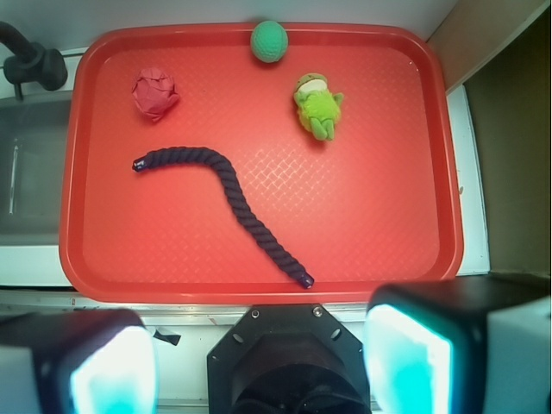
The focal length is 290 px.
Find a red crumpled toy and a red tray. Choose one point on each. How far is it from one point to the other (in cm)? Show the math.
Red crumpled toy: at (153, 94), depth ~ 27.7 cm
Red tray: at (388, 216), depth ~ 30.1 cm
Offset in the image plane ~ 27.1 cm
Depth offset = 30.1 - 27.7 = 2.4 cm
Total distance = sqrt(offset in the image plane**2 + depth offset**2) = sqrt(27.1**2 + 2.4**2) = 27.2 cm
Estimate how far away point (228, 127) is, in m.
0.307
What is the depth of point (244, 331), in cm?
27.1
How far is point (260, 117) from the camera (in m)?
0.309
